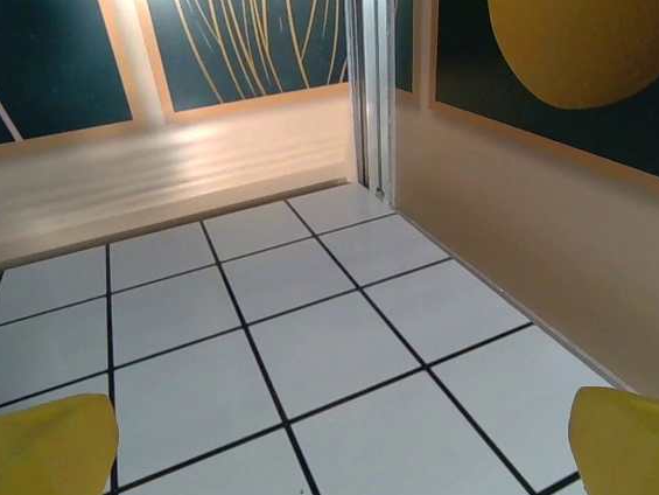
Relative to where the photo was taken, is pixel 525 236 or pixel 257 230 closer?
pixel 525 236

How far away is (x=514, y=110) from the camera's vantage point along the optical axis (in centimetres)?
38.4

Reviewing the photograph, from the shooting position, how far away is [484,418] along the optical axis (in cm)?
27.3

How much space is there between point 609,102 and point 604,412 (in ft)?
0.968

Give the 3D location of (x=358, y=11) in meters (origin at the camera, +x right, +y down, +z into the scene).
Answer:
(0.033, -0.264, 0.512)

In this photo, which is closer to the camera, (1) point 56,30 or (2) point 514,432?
(2) point 514,432

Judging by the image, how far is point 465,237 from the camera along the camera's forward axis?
486 millimetres

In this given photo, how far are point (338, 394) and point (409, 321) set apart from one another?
0.283 ft

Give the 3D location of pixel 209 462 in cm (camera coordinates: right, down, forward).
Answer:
(-6.9, 12.3, 26.1)

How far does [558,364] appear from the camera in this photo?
304mm

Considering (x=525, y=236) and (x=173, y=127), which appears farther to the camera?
(x=173, y=127)

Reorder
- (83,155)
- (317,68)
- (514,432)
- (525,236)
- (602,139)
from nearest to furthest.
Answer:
1. (514,432)
2. (602,139)
3. (525,236)
4. (83,155)
5. (317,68)

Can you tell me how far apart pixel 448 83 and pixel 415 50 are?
0.210 feet

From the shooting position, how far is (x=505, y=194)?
0.414 m

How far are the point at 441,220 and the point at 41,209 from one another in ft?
1.418

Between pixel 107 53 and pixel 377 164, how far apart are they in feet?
1.068

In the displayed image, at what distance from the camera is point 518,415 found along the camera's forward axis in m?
0.274

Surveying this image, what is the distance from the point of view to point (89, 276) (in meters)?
0.437

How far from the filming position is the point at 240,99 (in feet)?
1.702

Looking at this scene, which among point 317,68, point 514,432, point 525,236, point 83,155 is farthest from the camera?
point 317,68

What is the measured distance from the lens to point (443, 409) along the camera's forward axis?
28.1 centimetres

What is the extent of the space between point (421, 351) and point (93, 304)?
28.2 centimetres

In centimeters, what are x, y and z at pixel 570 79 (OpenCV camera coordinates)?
(17.4, -12.1, 33.0)
